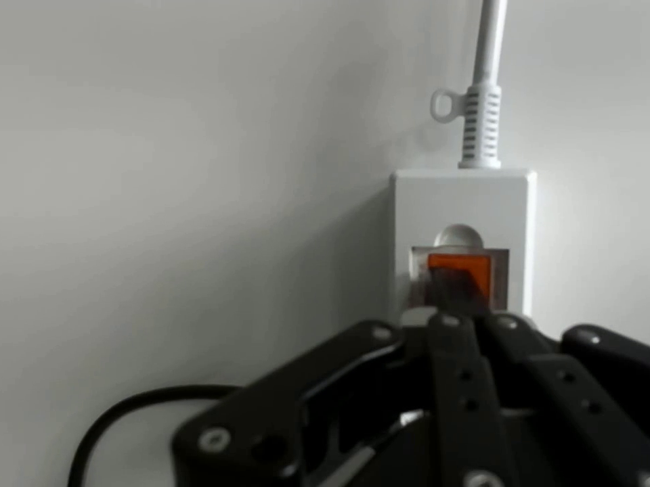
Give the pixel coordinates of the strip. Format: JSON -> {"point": [462, 199]}
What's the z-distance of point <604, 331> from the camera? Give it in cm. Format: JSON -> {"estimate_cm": 11.7}
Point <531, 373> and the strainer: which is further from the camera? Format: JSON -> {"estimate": null}
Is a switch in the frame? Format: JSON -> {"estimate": true}
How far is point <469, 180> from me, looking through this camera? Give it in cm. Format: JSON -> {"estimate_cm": 16.1}
